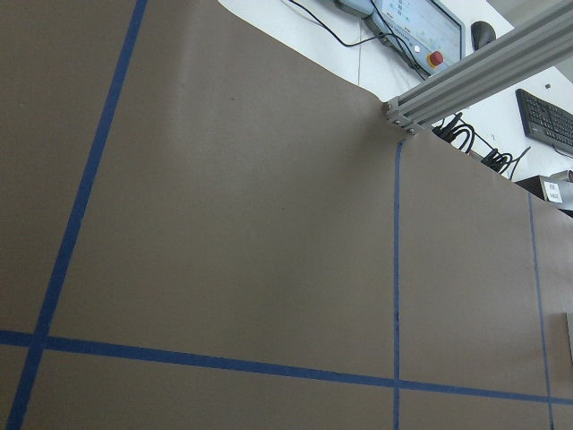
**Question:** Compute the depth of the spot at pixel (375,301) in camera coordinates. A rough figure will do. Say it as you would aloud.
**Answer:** Fifty-three centimetres

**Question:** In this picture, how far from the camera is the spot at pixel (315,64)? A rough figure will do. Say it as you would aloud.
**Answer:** Fifty-seven centimetres

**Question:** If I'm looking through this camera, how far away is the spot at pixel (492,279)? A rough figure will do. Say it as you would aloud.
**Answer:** Seventy centimetres

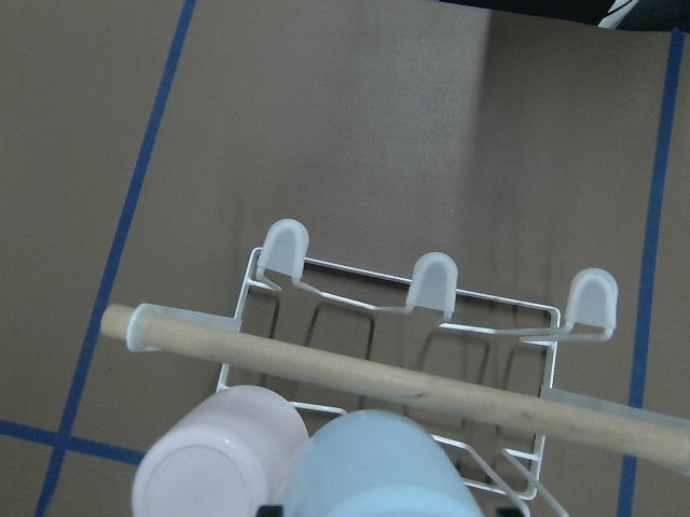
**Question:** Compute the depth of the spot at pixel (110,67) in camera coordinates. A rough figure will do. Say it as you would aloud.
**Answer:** Forty-two centimetres

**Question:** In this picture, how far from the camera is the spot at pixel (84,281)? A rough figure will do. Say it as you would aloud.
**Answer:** Thirty-nine centimetres

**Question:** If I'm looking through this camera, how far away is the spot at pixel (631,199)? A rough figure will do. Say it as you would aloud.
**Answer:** Thirty-eight centimetres

